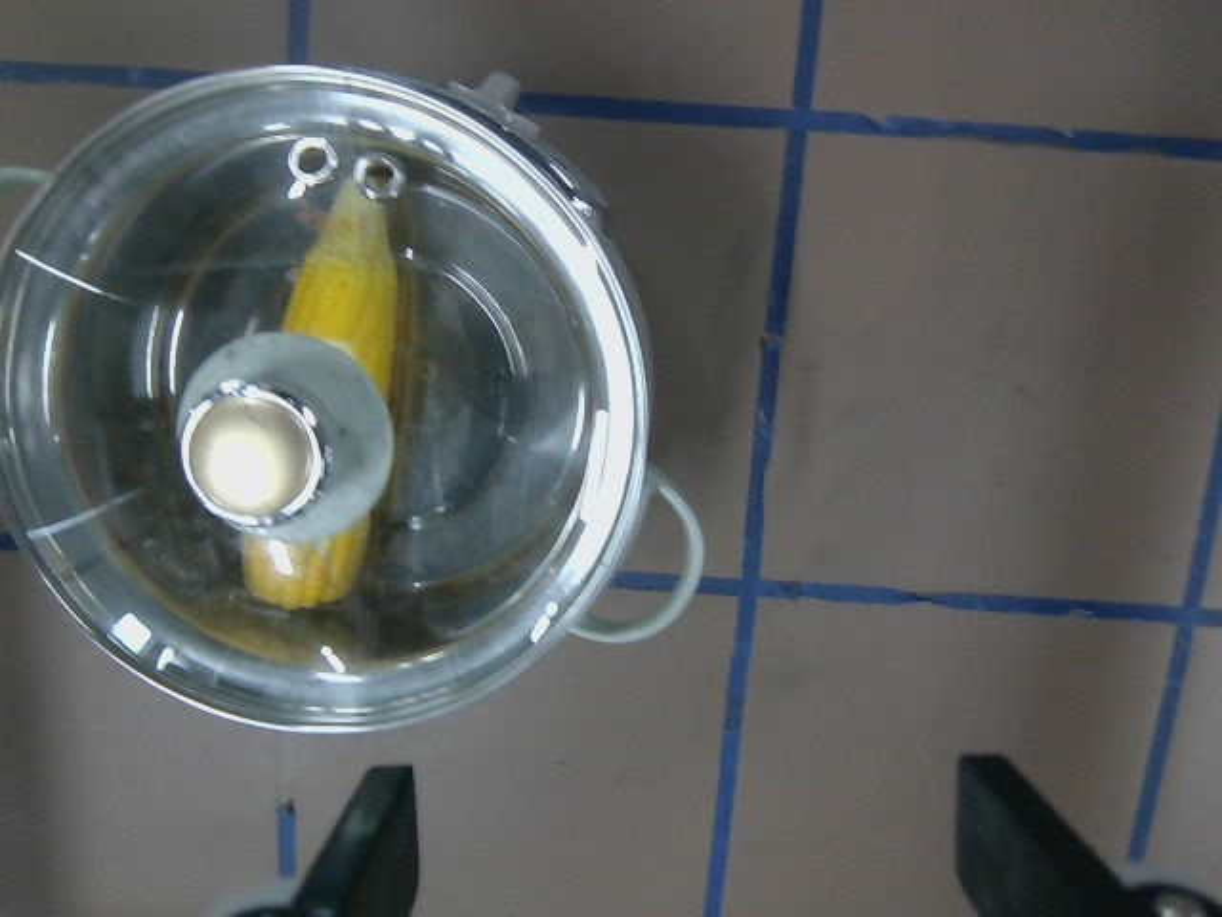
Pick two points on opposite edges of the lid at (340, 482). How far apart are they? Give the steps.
Physical size: about 24.7 cm
Endpoints: (231, 71), (405, 725)
Apparent size = sqrt((405 - 231)^2 + (725 - 71)^2) = 677 px
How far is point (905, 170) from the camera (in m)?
0.433
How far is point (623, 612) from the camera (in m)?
0.478
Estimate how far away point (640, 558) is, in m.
0.473
